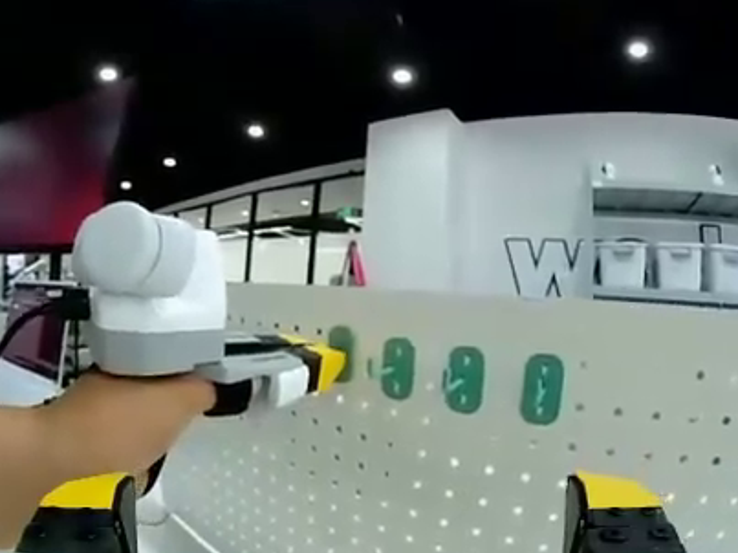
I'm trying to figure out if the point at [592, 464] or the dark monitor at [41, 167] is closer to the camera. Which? the point at [592, 464]
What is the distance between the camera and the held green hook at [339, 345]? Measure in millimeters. 304 mm
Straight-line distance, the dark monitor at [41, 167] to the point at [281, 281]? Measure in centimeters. 389.1 cm
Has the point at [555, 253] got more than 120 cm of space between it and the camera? yes
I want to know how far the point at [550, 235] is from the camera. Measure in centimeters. 244.5 cm
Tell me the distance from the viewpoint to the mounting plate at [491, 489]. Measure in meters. 0.223 m
